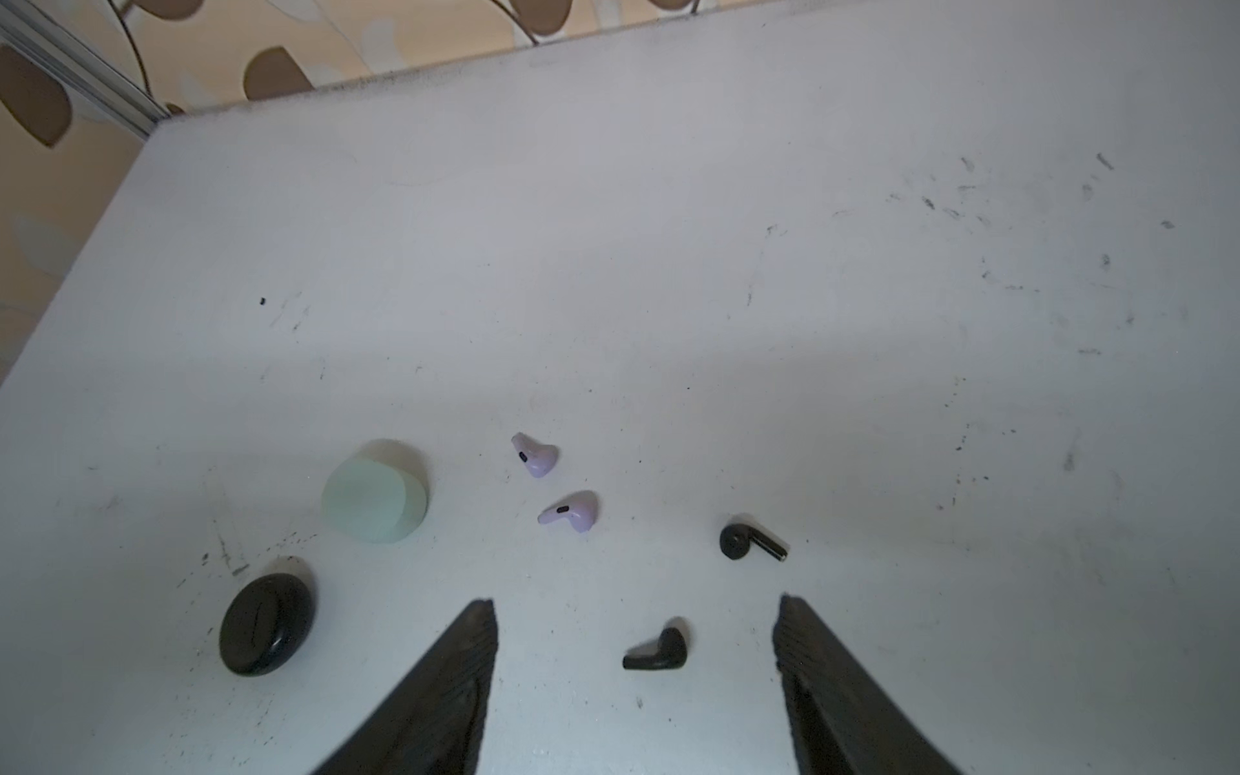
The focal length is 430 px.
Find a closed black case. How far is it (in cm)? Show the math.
Position in the image: (267, 623)
Opposite edges: (232, 600), (298, 648)
Span in the image = √((298 - 232)² + (648 - 600)²) = 82 px
True span ≈ 4.8 cm
Distance = focal length · true span / span in the image = 430 · 4.8 / 82 = 25.2 cm
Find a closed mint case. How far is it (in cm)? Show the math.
Position in the image: (375, 490)
Opposite edges: (325, 484), (421, 520)
Span in the image = √((421 - 325)² + (520 - 484)²) = 103 px
True span ≈ 6.2 cm
Distance = focal length · true span / span in the image = 430 · 6.2 / 103 = 25.9 cm
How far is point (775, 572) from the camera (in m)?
0.218
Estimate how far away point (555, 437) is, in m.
0.269
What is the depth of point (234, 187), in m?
0.437
